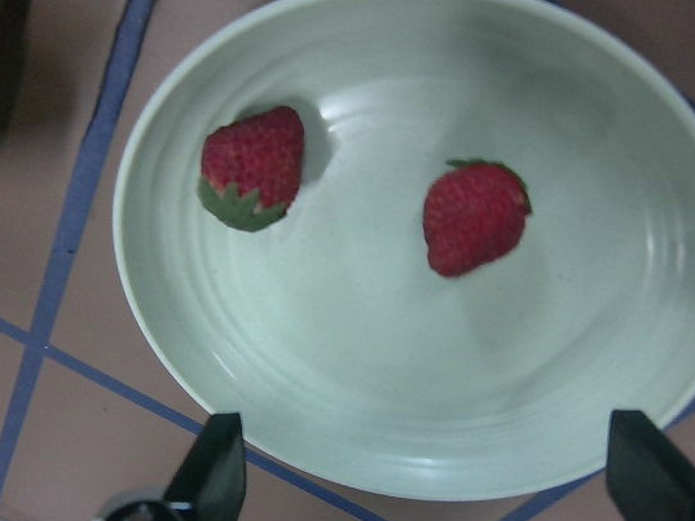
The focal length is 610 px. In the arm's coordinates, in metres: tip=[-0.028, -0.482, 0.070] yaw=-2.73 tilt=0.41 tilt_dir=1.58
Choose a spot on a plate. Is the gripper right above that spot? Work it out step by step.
Plate: pixel (388, 378)
Spot straight below the gripper: (447, 285)
Error right in the image ≈ -0.022 m
Error up in the image ≈ -0.047 m
Image right, in the arm's axes = (cos(yaw), sin(yaw)) = (cos(-2.73), sin(-2.73)) = (-0.916, -0.400)
Image up, in the arm's axes = (-sin(yaw), cos(yaw)) = (0.400, -0.916)
Move = error right · image right + error up · image up = -0.022 · (-0.916, -0.400) + (-0.047) · (0.400, -0.916) = (0.001, 0.052) m
Goal = tip + move = (-0.028, -0.482) + (0.001, 0.052) = (-0.027, -0.430) m
Distance to move = √(0.001² + 0.052²) = 0.052 m
Lined up (within 0.02 m)? 0.052 ≥ 0.02, so no
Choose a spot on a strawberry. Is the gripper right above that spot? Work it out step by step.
Strawberry: pixel (250, 160)
Spot straight below the gripper: (447, 285)
Error right in the image ≈ -0.055 m
Error up in the image ≈ 0.054 m
Image right, in the arm's axes = (cos(yaw), sin(yaw)) = (cos(-2.73), sin(-2.73)) = (-0.916, -0.400)
Image up, in the arm's axes = (-sin(yaw), cos(yaw)) = (0.400, -0.916)
Move = error right · image right + error up · image up = -0.055 · (-0.916, -0.400) + 0.054 · (0.400, -0.916) = (0.072, -0.027) m
Goal = tip + move = (-0.028, -0.482) + (0.072, -0.027) = (0.044, -0.509) m
Distance to move = √(0.072² + (-0.027)²) = 0.077 m
Lined up (within 0.02 m)? 0.077 ≥ 0.02, so no
